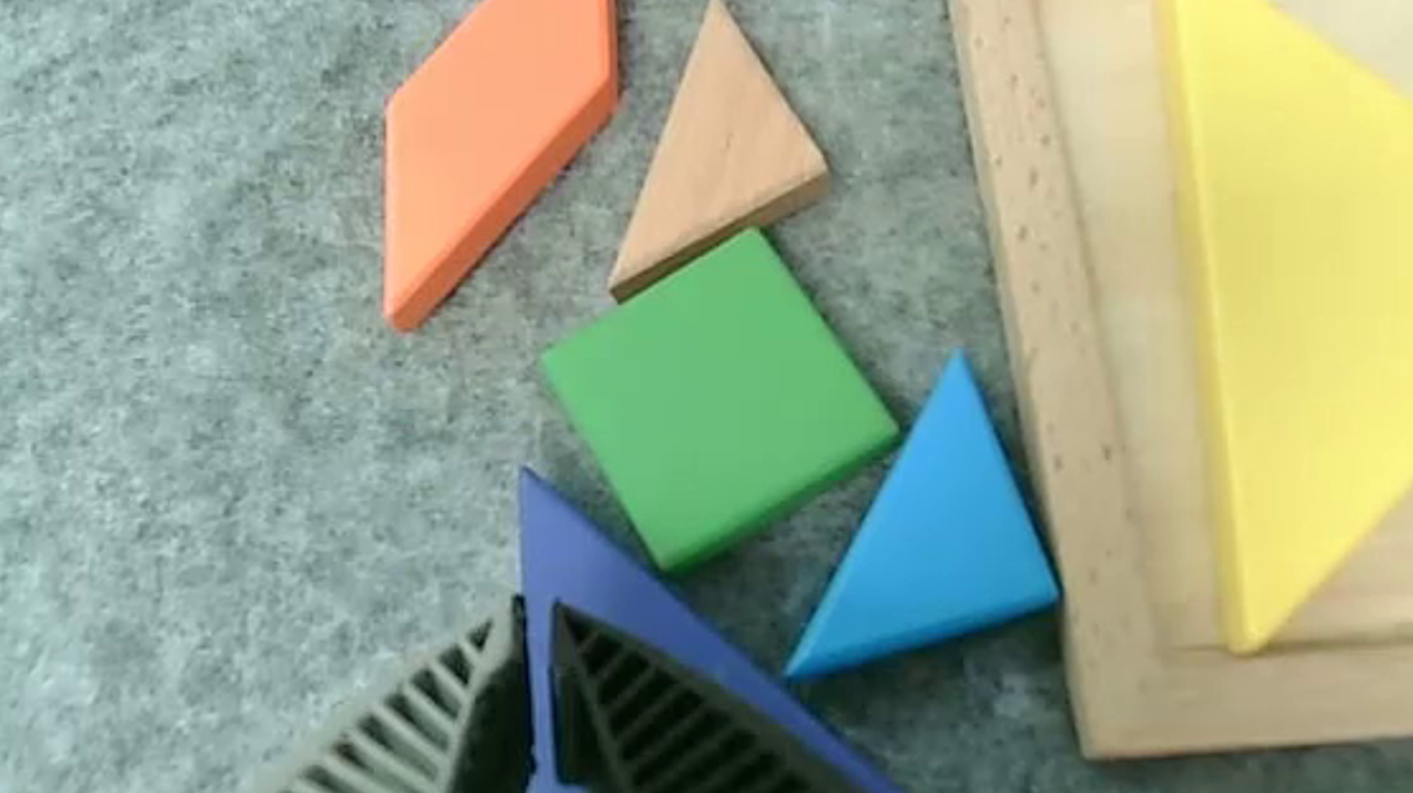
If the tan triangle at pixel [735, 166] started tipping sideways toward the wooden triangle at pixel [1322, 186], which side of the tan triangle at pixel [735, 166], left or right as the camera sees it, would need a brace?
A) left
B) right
B

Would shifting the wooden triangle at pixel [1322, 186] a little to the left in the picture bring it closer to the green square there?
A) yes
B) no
A

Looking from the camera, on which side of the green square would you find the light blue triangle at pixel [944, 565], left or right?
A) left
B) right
B

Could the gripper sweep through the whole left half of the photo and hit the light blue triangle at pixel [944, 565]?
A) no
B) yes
A

